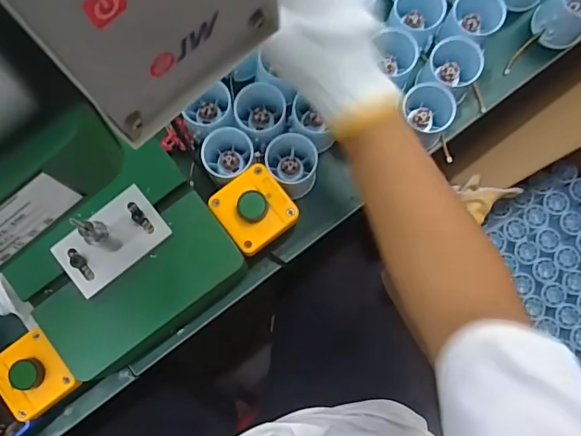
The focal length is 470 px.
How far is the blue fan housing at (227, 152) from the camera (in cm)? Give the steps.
Opposite edges: (204, 169), (248, 135)
Physical size ≈ 5.6 cm
Size in pixels = √((248 − 204)² + (169 − 135)²) = 56 px
Distance from the camera = focal length × physical size ÷ size in pixels = 470 × 5.6 ÷ 56 = 47.0 cm
